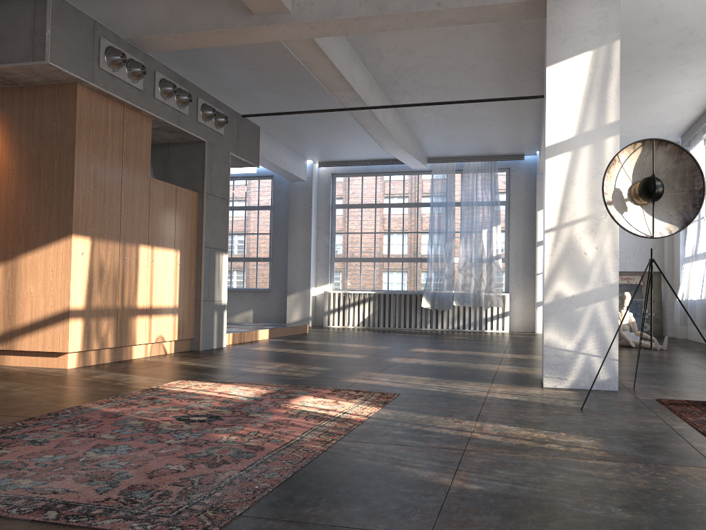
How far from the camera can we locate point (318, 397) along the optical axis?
4.29m

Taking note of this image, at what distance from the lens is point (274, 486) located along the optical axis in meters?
2.31

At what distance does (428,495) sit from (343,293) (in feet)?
40.5

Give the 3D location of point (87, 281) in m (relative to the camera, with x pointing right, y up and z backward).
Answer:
(-2.84, -0.03, -5.95)

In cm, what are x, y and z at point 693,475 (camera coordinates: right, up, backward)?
(132, -82, -256)

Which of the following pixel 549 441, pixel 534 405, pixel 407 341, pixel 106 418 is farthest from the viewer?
pixel 407 341

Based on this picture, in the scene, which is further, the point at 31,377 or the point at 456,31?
the point at 456,31

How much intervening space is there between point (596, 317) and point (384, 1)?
11.3 ft

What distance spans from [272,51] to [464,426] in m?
6.34

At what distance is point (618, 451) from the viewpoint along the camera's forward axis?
116 inches

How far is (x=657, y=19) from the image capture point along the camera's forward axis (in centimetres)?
702

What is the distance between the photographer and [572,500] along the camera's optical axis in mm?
2207

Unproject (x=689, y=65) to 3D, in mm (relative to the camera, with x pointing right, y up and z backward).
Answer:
(4238, 2912, -8349)

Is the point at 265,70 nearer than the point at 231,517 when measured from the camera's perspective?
No

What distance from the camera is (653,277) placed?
43.2 feet

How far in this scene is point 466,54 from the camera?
8.11m

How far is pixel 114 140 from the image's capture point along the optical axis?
248 inches

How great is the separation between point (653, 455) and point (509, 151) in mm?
11213

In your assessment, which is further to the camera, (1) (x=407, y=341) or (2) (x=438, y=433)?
(1) (x=407, y=341)

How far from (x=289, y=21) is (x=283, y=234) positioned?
955 centimetres

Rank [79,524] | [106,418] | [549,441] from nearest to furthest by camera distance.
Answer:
[79,524] → [549,441] → [106,418]

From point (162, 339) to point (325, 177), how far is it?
857 centimetres

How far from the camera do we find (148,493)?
2.19m
